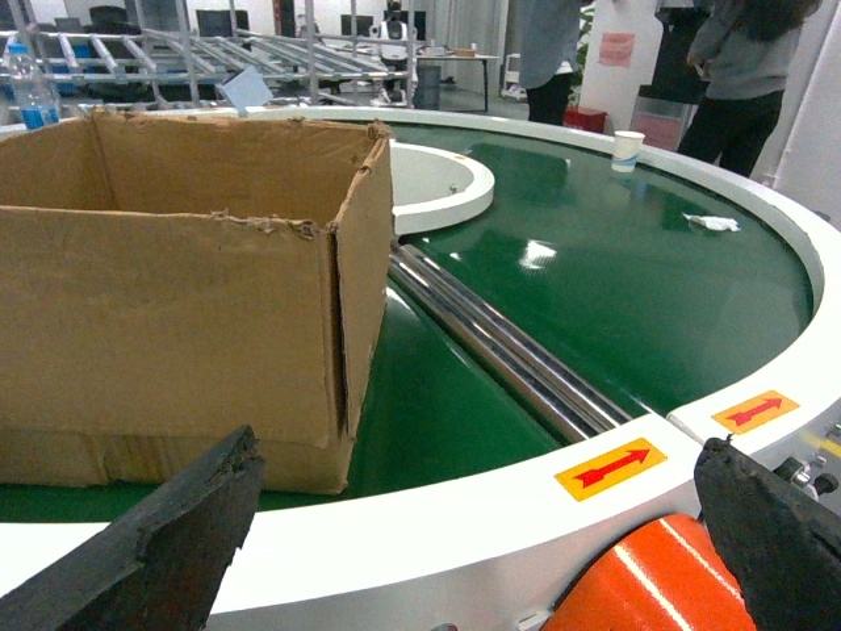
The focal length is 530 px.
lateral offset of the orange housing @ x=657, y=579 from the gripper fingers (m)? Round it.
0.11 m right

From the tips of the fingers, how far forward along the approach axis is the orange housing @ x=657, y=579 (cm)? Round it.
10 cm

